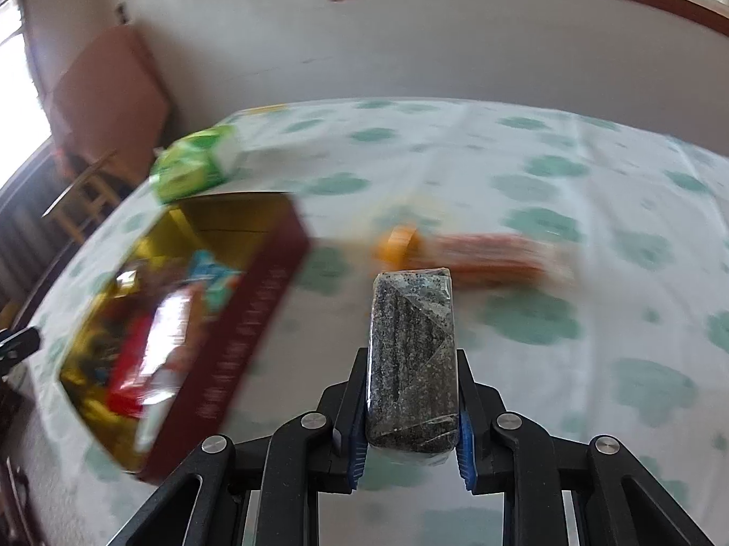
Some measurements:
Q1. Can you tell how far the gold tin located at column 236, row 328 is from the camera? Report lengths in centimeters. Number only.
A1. 18.8

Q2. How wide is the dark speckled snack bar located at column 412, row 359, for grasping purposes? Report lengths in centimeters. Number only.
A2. 2.5

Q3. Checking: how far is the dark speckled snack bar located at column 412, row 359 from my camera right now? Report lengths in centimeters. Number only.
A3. 9.3

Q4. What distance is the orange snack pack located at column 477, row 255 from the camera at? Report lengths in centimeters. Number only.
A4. 21.8

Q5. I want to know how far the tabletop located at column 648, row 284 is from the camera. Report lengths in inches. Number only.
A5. 8.0

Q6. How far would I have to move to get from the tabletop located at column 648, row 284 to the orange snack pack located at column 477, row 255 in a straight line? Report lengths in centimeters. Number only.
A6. 13.9

